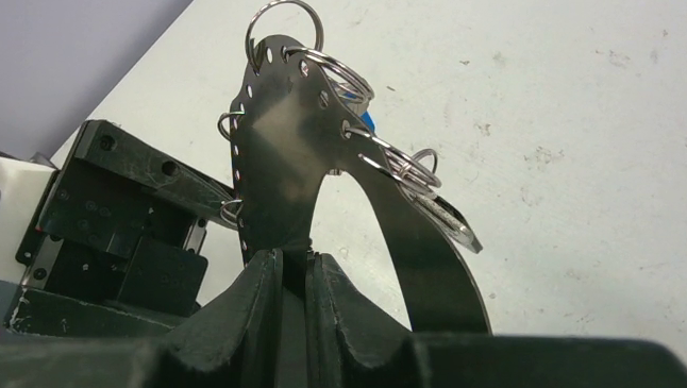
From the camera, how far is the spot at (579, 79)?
52.9 centimeters.
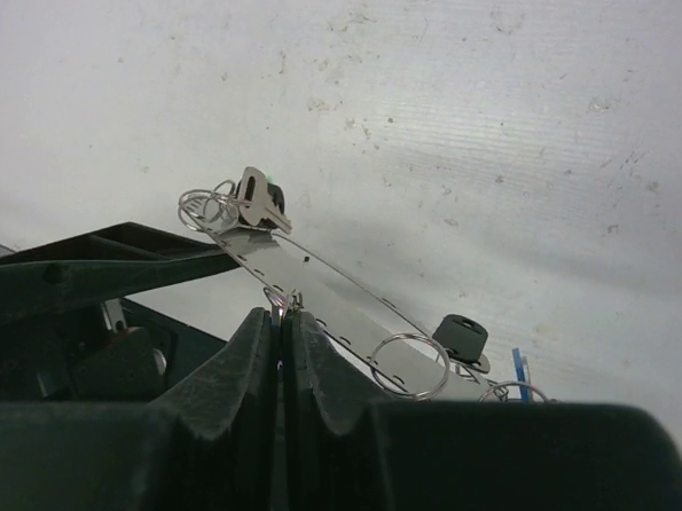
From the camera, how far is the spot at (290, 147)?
42.7 centimeters.
